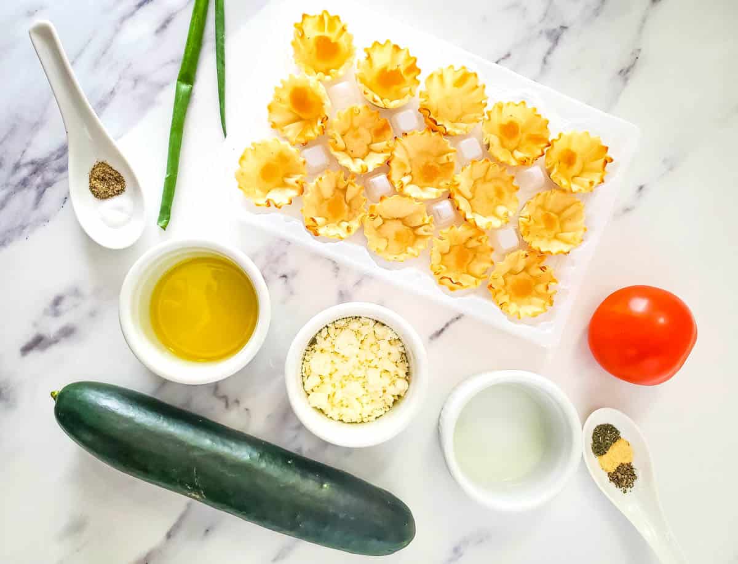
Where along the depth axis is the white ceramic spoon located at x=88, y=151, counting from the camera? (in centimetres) 60.6
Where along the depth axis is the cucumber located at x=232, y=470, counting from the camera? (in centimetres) 57.0
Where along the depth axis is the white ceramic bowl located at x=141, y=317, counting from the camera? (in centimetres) 57.5
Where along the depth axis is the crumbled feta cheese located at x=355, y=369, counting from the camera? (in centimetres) 59.5
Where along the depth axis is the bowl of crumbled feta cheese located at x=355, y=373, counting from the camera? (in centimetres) 59.4
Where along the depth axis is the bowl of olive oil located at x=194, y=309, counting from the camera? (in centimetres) 59.0
